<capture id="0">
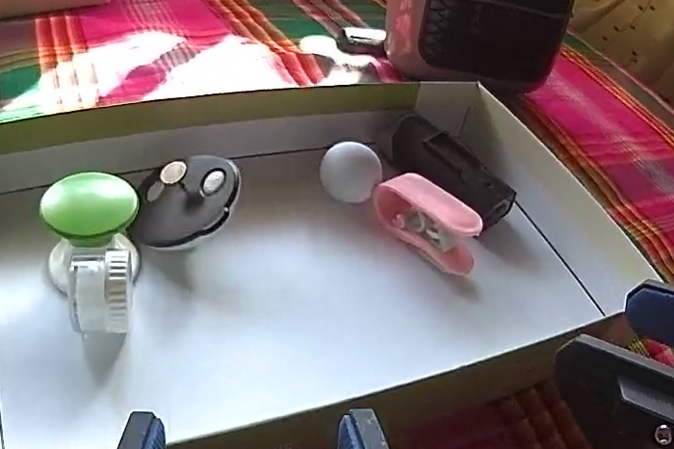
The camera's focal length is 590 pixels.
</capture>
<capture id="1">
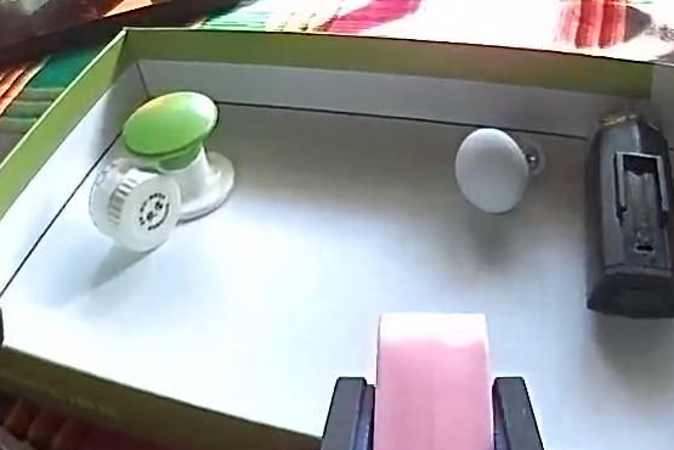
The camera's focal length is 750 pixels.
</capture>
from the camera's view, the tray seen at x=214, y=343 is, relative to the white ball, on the left.
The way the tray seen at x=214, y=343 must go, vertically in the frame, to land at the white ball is up.
